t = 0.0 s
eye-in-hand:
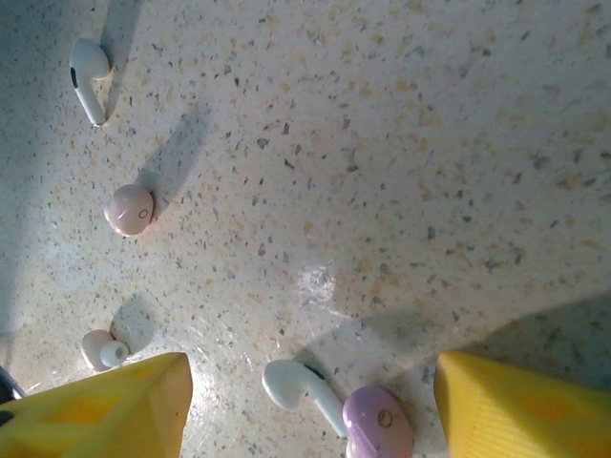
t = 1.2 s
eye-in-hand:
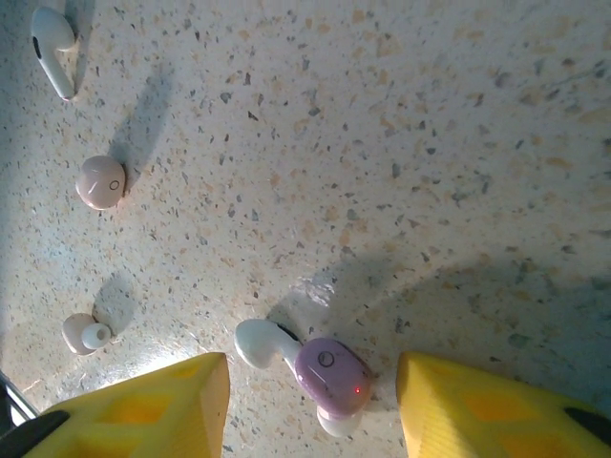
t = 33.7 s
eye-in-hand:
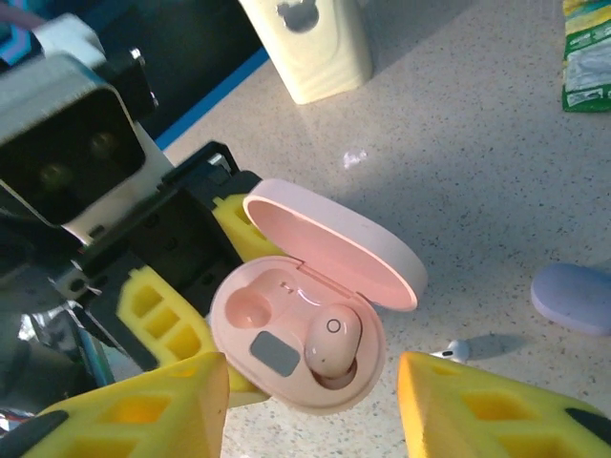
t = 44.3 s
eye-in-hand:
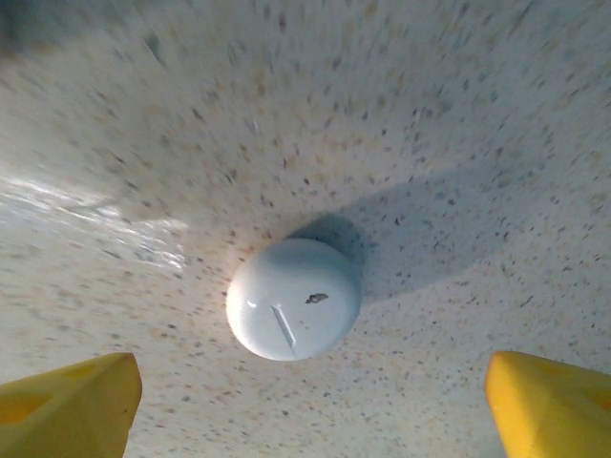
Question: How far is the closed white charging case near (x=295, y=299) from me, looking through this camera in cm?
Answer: 12.5 cm

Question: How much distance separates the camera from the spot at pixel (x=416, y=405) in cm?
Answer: 20.8 cm

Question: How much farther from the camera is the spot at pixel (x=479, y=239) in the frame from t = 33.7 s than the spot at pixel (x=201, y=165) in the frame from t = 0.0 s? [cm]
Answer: 19.2 cm

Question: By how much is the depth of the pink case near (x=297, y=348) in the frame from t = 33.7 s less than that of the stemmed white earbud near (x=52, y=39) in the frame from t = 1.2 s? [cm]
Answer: 2.9 cm

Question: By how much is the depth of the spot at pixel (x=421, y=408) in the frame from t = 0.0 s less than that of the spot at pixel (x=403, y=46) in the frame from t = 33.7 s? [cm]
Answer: 42.0 cm

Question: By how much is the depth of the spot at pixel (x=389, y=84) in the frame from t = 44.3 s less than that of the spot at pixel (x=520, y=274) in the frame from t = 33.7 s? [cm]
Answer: 17.8 cm

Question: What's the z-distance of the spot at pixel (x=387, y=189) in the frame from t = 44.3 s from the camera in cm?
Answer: 13.5 cm

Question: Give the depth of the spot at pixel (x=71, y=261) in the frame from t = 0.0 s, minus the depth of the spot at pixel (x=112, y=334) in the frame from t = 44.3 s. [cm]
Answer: 6.5 cm

